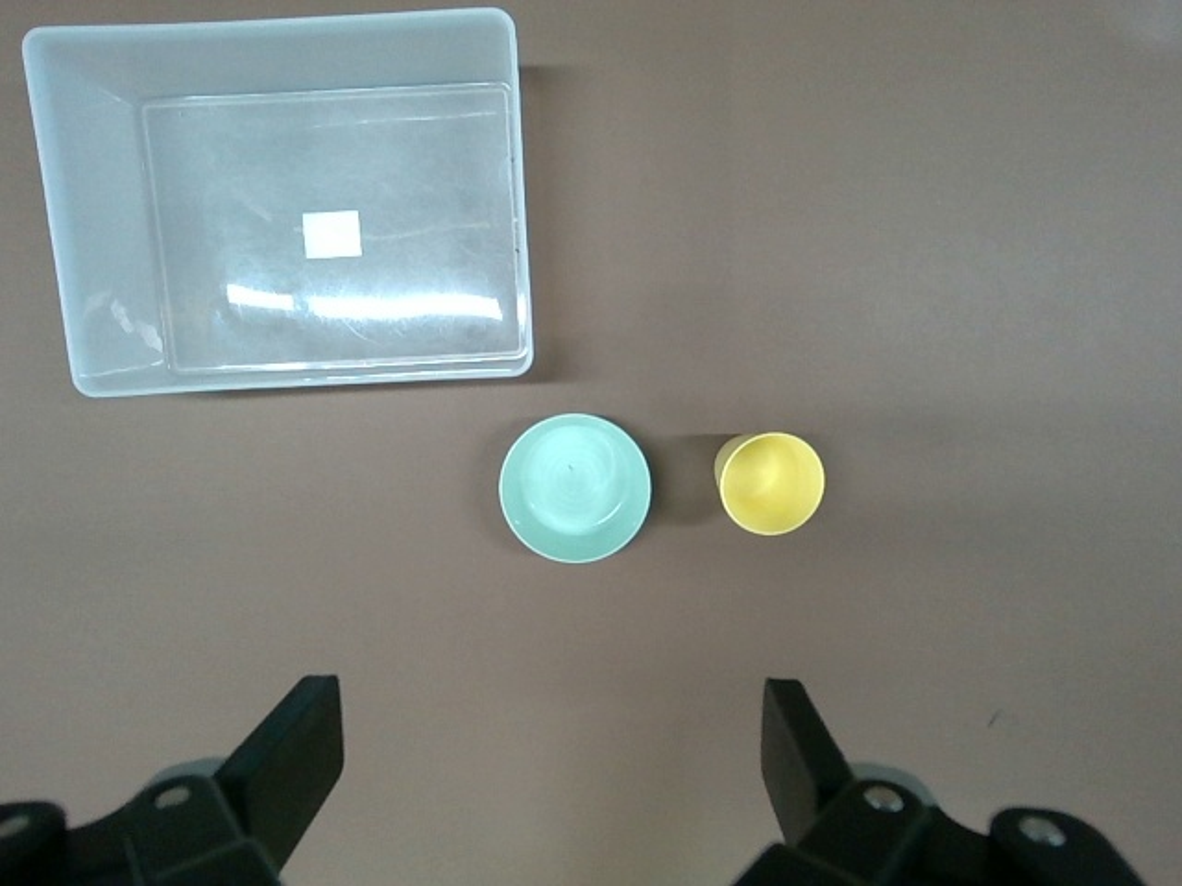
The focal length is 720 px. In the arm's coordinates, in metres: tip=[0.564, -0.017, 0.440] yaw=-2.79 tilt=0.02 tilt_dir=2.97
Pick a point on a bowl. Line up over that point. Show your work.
Bowl: at (575, 488)
Spot straight below the gripper: (578, 474)
Offset right in the image ≈ -0.003 m
Offset up in the image ≈ -0.012 m
Image right, in the arm's axes = (cos(yaw), sin(yaw)) = (cos(-2.79), sin(-2.79)) = (-0.939, -0.344)
Image up, in the arm's axes = (-sin(yaw), cos(yaw)) = (0.344, -0.939)
Move = offset right × image right + offset up × image up = -0.003 × (-0.939, -0.344) + (-0.012) × (0.344, -0.939) = (-0.001, 0.012) m
Target = tip + move = (0.564, -0.017) + (-0.001, 0.012) = (0.563, -0.005) m
Length of the move = √((-0.001)² + 0.012²) = 0.012 m
Already lined up (within 0.02 m)? 0.012 < 0.02, so yes
